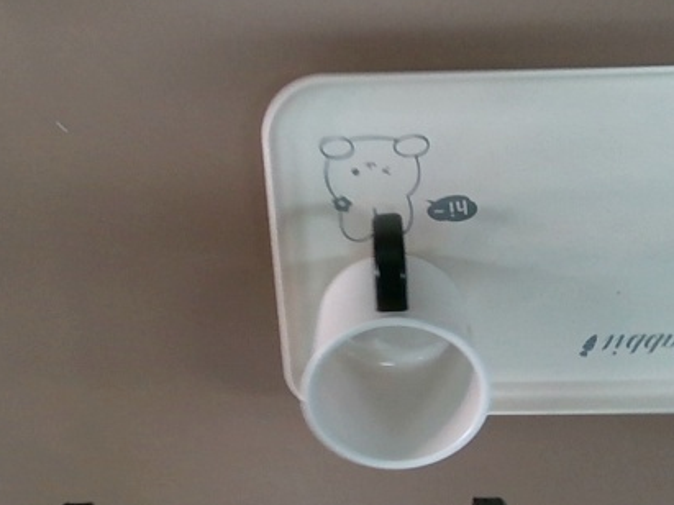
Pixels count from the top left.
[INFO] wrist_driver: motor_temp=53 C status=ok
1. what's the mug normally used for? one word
Drinking
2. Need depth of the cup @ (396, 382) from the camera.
40.0 cm
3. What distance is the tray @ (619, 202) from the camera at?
35.9 cm
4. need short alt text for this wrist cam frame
A mug at the corner of a pale tray with a cartoon animal printed on it.
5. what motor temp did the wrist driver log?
It logged a motor temp of 53 C.
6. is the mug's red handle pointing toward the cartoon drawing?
It points toward the drawing, but the handle is black, not red.
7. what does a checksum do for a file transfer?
It lets you check that the data arrived without being corrupted.
